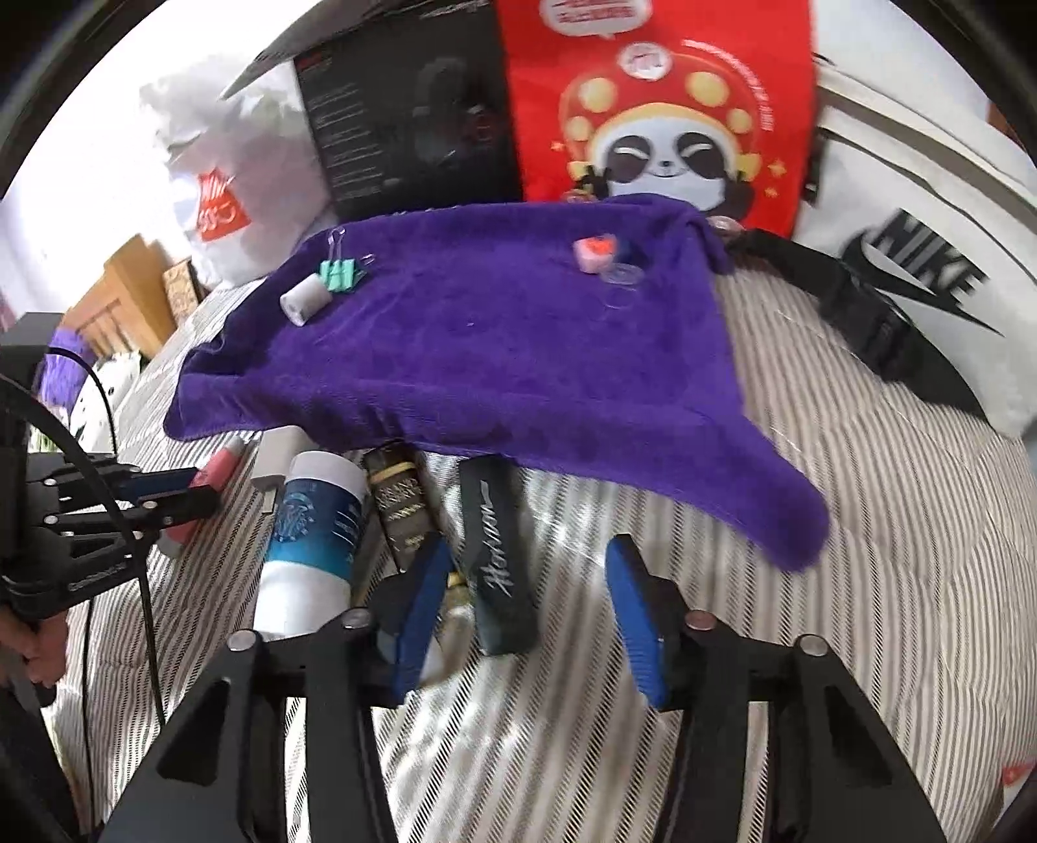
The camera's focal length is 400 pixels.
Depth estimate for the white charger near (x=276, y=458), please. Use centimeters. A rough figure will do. It's 16 centimeters away.
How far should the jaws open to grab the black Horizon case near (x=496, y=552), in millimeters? About 24 millimeters across.
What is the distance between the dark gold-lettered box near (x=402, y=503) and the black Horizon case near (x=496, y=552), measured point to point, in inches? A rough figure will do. I get 2 inches.
